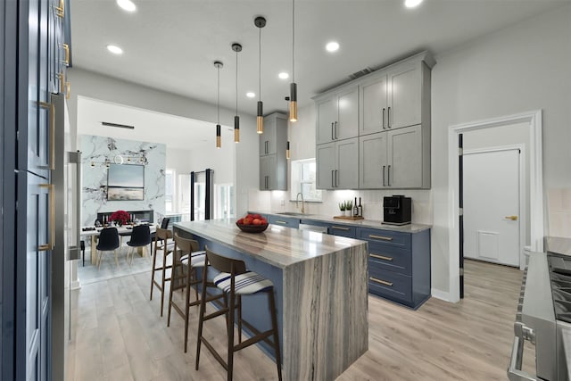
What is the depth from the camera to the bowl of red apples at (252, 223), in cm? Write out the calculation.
Edges: (235, 222), (268, 224)
Actual span across the line of sight ≈ 34.0 cm
Apparent span = sqrt((268 - 235)^2 + (224 - 222)^2) = 33 px
Focal length ≈ 250 px
Depth = focal length * actual span / apparent span = 250 * 34.0 / 33 = 257.6 cm
